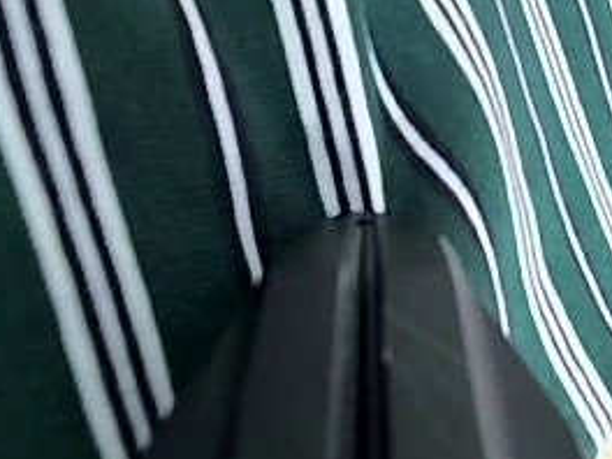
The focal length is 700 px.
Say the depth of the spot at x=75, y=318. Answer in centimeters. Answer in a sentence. From the viewpoint of this photo, the spot at x=75, y=318 is 7.6 cm away.
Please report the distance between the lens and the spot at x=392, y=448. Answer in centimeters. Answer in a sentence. Looking through the camera, the spot at x=392, y=448 is about 6.0 cm away.
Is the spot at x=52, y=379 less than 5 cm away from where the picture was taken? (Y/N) N
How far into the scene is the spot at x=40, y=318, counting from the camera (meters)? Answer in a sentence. The spot at x=40, y=318 is at a depth of 0.073 m.
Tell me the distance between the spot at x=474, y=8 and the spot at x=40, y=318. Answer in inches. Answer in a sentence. Measured in 3D, the distance from the spot at x=474, y=8 to the spot at x=40, y=318 is 3.9 in.
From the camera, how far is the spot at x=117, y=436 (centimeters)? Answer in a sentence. From where the picture was taken, the spot at x=117, y=436 is about 7.8 cm away.
